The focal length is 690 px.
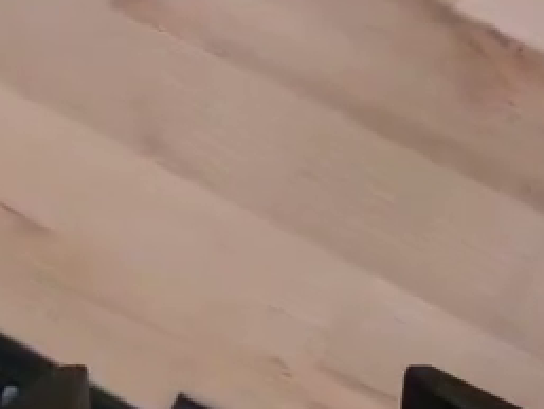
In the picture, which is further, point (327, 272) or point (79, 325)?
point (79, 325)

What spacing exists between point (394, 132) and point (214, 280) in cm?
8.8

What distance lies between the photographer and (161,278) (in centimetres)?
27.7

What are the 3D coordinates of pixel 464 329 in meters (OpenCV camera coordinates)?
(0.070, 0.047, 0.261)

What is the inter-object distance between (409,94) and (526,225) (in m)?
0.06

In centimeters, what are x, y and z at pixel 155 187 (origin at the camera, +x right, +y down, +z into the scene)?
(-4.6, -0.6, 27.0)

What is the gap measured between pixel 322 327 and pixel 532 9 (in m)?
0.13

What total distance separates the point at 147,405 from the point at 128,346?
0.03 meters

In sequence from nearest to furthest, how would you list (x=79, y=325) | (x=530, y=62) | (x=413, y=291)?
(x=530, y=62)
(x=413, y=291)
(x=79, y=325)

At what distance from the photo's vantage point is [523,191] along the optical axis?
248 mm

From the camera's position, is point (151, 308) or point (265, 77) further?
point (151, 308)

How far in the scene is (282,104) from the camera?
0.841 feet

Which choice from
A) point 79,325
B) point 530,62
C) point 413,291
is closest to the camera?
point 530,62

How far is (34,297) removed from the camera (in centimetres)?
28.9

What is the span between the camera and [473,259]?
0.26m

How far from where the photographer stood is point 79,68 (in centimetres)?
26.6

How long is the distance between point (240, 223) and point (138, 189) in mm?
43

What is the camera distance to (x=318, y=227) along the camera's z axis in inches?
10.33

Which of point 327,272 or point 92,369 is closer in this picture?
point 327,272

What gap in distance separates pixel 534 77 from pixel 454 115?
2.7 centimetres

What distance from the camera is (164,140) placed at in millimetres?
266

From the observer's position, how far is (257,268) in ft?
0.88

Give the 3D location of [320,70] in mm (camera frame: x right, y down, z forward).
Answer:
(16, -46, 252)
